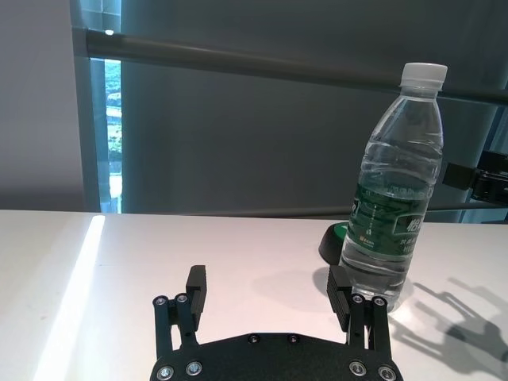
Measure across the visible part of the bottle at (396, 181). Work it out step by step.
Actual span ≈ 6.2 cm
Endpoints: (360, 170), (432, 192)
Apparent span = √((432 - 360)² + (192 - 170)²) = 75 px
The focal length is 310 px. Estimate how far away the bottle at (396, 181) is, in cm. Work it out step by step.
Depth = focal length · actual span / apparent span = 310 · 6.2 / 75 = 25.6 cm
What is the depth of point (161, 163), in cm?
88.2
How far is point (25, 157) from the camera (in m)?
0.432
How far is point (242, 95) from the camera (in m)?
0.867
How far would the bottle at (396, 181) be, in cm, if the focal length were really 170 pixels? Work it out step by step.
Depth = focal length · actual span / apparent span = 170 · 6.2 / 75 = 14.1 cm
